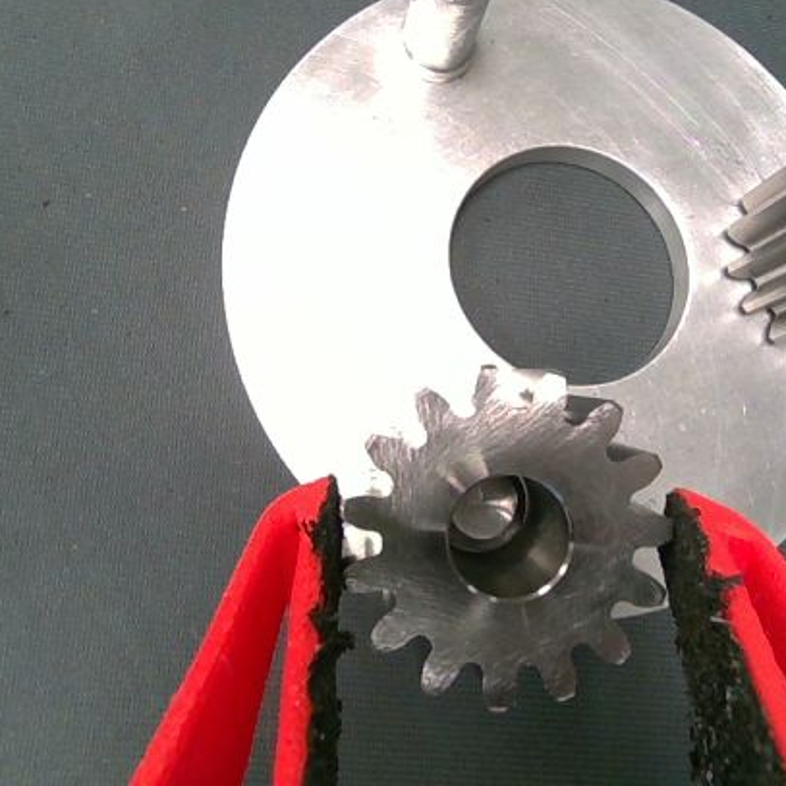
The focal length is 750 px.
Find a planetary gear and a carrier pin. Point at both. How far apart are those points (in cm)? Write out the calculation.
Planetary gear: pixel (506, 557), depth: about 9.2 cm
Carrier pin: pixel (477, 514), depth: about 9.2 cm
Gap across the image: about 0.6 cm
Depth gap = 9.2 - 9.2 = 0.0 cm
Straight-line distance = sqrt(gap across the image^2 + depth gap^2) = sqrt(0.6^2 + 0.0^2) = 0.6 cm
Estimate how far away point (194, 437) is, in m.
0.14
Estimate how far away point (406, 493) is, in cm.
8.7
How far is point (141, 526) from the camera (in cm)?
13.4
